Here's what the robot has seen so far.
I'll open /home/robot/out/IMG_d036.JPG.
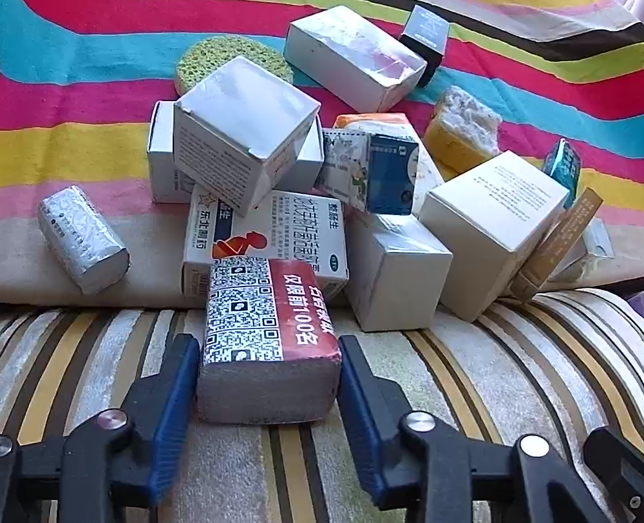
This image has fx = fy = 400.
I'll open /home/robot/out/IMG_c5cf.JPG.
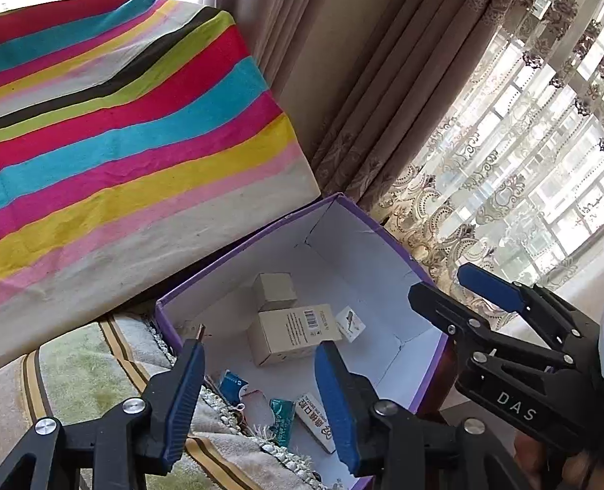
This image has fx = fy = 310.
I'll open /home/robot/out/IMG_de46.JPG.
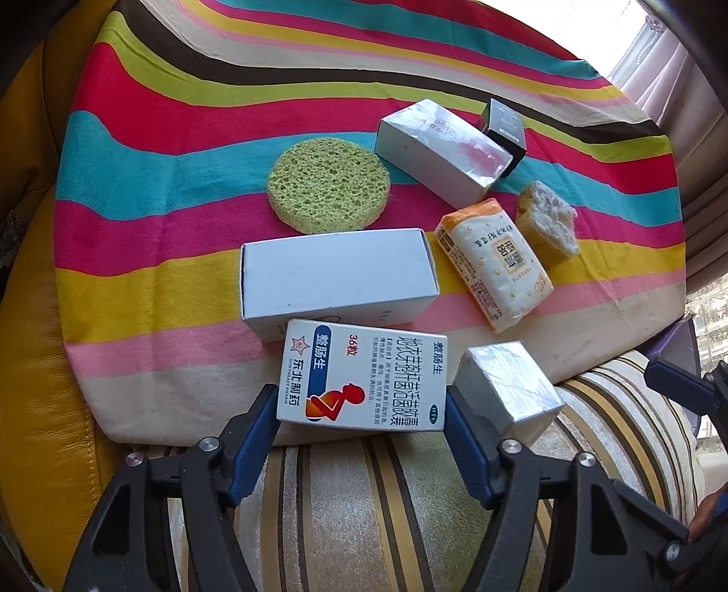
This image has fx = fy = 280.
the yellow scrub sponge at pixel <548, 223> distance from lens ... 16 cm
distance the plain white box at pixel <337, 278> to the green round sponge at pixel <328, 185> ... 8 cm
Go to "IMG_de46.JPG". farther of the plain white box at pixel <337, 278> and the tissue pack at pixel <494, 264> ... the tissue pack
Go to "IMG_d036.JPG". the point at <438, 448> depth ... 7 cm
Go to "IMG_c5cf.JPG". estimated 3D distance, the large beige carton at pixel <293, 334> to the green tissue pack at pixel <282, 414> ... 9 cm
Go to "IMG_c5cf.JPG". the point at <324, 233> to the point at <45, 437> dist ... 44 cm
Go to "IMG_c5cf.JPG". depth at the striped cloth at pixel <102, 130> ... 33 cm
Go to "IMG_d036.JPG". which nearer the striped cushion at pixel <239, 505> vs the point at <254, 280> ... the striped cushion at pixel <239, 505>
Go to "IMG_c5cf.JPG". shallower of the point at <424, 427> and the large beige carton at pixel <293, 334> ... the point at <424, 427>
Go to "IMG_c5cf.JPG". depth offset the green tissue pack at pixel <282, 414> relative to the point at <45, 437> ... 25 cm
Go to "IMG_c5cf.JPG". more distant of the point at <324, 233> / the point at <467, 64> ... the point at <467, 64>
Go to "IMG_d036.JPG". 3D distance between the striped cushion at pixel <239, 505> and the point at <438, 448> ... 6 cm
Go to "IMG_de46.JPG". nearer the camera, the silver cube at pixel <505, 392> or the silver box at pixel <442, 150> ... the silver cube
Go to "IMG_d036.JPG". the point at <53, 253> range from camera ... 16 cm
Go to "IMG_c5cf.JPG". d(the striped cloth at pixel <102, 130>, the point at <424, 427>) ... 44 cm
